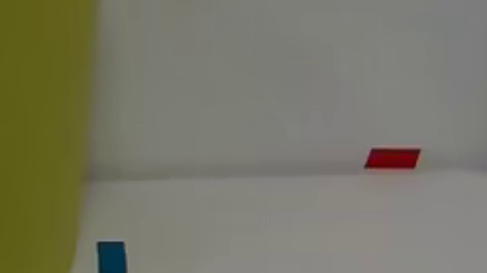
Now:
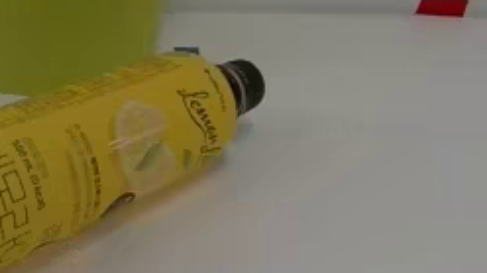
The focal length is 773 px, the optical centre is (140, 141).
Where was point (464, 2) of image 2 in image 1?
[415, 154]
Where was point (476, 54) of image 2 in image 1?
[426, 229]
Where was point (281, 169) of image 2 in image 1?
out of view
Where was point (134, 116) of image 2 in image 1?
out of view
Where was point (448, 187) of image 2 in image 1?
out of view
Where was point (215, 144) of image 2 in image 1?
out of view
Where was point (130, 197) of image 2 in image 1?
out of view
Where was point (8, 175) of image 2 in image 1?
out of view
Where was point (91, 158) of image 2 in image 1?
out of view
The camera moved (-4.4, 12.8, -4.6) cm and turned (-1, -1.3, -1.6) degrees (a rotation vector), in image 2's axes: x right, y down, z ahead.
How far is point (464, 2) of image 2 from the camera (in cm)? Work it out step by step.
In image 1: (415, 154)
Lens distortion: small
Corrected for the turn = (415, 154) rotated by (1, 1.3, 1.6) degrees = (435, 149)
Disparity in y = 149 - 2 = 147 px
Pixels from centre = 149 - 141 = 8 px
Depth = (focal length · move down - pixels from centre · move ahead) / disparity = (773 · 12.8 - 8 · (-4.6)) / 147 = (9894.4 - (-36.8)) / 147 = 9931.2 / 147 = 67.6 cm
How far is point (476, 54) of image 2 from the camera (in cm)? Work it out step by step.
In image 1: (426, 229)
Lens distortion: small
Corrected for the turn = (426, 229) rotated by (1, 1.3, 1.6) degrees = (443, 224)
Disparity in y = 224 - 54 = 170 px
Pixels from centre = 224 - 141 = 83 px
Depth = (focal length · move down - pixels from centre · move ahead) / disparity = (773 · 12.8 - 83 · (-4.6)) / 170 = (9894.4 - (-381.8)) / 170 = 10276.2 / 170 = 60.4 cm
